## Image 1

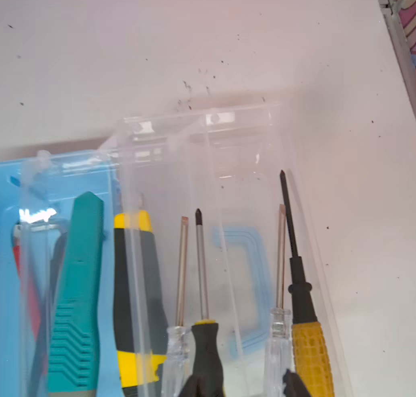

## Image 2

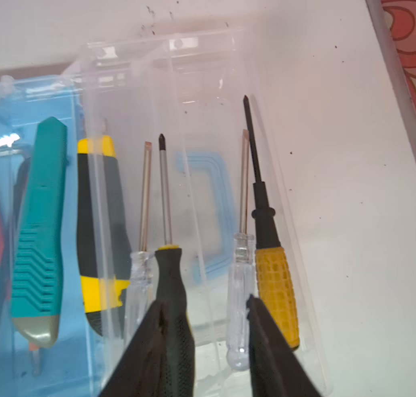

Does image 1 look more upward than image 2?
yes
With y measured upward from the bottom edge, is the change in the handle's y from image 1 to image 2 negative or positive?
positive
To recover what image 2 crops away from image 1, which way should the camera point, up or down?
up
